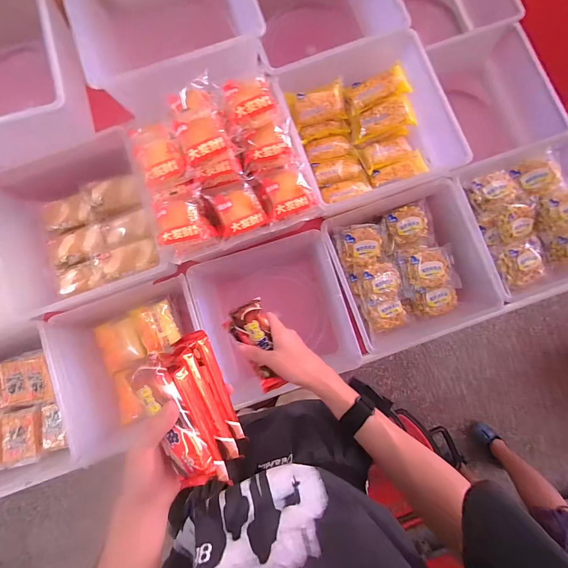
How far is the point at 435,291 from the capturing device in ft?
2.320

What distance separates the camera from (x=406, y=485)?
1.266 ft

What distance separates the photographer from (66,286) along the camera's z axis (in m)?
0.642

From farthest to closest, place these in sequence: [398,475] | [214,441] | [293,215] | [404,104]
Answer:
1. [404,104]
2. [293,215]
3. [398,475]
4. [214,441]

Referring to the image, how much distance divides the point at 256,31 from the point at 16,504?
199.5 centimetres

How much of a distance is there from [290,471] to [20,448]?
656mm

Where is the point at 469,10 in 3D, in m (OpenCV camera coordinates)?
(0.468, -0.690, 0.786)

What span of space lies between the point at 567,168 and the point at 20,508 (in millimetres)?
2311

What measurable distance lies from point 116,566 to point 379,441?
0.314 metres

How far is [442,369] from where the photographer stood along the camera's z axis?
1.504 metres

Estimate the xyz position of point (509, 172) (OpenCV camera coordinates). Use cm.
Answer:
(49.9, -24.7, 68.8)

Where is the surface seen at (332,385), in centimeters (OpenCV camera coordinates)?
(6.8, 14.3, 43.8)

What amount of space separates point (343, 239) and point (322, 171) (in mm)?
155

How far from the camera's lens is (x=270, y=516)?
334mm

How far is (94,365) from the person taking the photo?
2.244 ft

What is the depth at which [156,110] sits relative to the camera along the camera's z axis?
0.532 m

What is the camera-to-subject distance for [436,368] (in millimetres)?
1501

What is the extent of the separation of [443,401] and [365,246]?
46.06 inches

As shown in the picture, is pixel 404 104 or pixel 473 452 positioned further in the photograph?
pixel 473 452

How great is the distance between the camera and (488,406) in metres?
1.528

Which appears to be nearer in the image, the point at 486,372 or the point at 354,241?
the point at 354,241

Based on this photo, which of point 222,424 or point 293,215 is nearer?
point 222,424

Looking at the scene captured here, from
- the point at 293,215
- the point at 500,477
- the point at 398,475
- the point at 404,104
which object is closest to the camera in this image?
the point at 398,475
